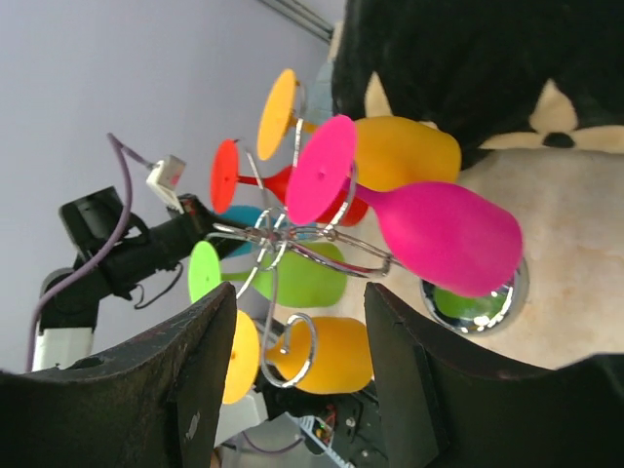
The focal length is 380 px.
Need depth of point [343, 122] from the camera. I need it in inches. about 9 in
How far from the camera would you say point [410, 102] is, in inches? about 18 in
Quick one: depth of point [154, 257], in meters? about 0.48 m
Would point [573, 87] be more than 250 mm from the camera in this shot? yes
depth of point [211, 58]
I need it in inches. about 31 in
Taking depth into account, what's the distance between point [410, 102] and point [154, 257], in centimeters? about 37 cm
